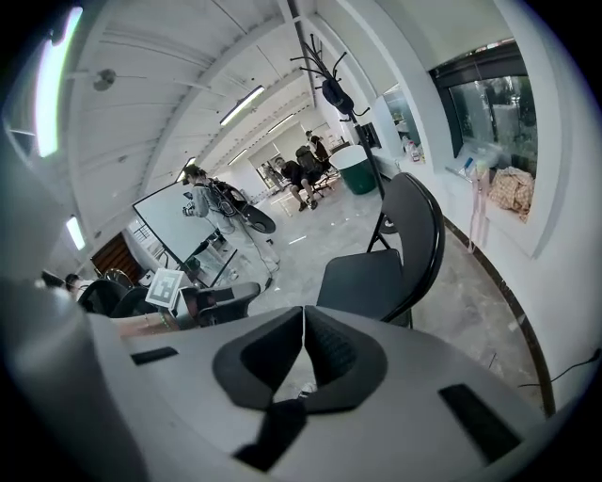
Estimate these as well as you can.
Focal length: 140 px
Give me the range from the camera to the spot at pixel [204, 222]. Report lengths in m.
Roughly 1.793m

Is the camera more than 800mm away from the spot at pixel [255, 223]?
Yes

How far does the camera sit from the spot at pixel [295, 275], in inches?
Roughly 61.3in

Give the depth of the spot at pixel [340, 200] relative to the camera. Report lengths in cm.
Roughly 250.6cm

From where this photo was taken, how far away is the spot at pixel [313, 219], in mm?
Roughly 2447mm

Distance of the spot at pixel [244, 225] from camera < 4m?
Yes

